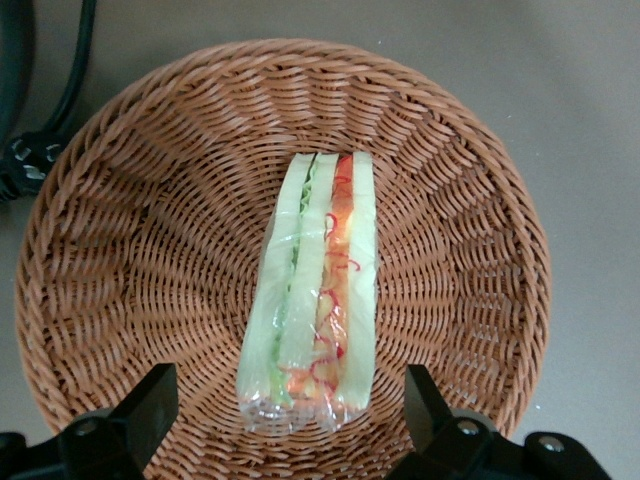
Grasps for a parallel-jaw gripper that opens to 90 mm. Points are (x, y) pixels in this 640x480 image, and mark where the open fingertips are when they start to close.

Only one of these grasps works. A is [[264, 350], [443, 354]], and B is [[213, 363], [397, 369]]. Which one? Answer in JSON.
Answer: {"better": "B", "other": "finger_hits_object"}

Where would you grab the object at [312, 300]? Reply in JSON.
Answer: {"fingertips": [[211, 283], [413, 329]]}

